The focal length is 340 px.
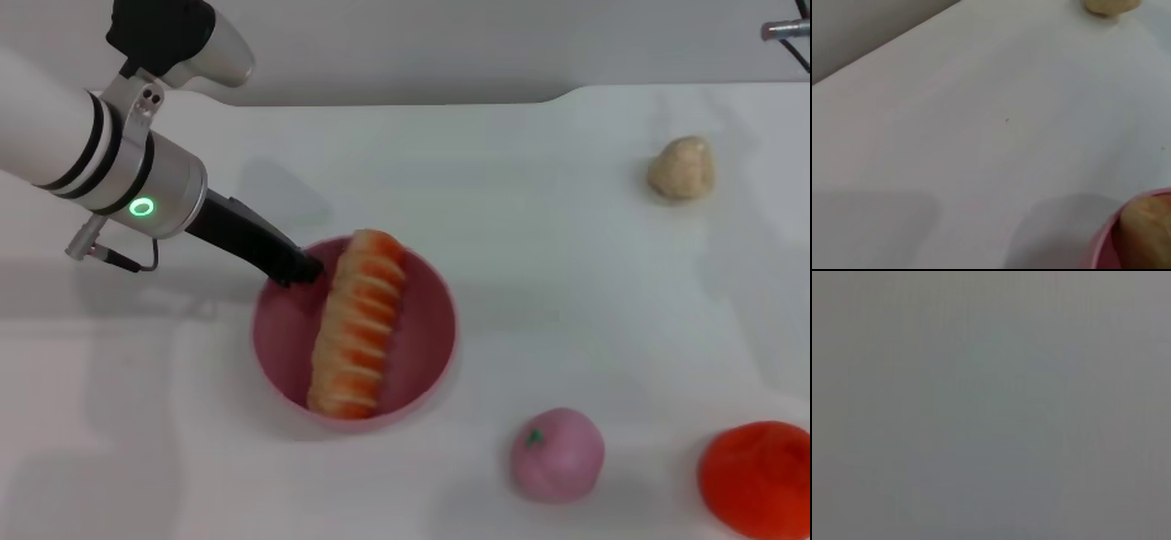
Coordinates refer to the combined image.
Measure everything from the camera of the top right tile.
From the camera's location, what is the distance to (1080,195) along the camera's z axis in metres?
0.274

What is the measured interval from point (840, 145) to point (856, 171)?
0.026 metres

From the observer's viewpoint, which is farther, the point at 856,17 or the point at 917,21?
the point at 917,21

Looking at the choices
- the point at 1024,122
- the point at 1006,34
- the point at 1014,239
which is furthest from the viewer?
the point at 1006,34

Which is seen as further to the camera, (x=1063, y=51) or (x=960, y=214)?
(x=1063, y=51)

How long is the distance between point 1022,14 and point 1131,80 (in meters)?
0.138

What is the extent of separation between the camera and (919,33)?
0.340 meters

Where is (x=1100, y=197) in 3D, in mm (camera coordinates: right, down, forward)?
(90, 50, 276)

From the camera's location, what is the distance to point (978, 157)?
0.277 m

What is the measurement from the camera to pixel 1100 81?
34.6cm

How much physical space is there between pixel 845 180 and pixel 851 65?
0.111 meters

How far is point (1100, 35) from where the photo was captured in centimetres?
38.5

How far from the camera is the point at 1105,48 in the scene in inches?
14.77

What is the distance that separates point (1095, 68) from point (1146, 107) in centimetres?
6.4

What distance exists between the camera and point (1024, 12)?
38.4 centimetres

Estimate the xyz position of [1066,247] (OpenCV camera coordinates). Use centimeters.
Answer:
(5.7, 8.1, 25.0)

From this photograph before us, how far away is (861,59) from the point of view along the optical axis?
31.0 cm

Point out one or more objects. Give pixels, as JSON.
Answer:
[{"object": "pink bowl", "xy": [1100, 246]}, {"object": "bread", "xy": [1146, 236]}]
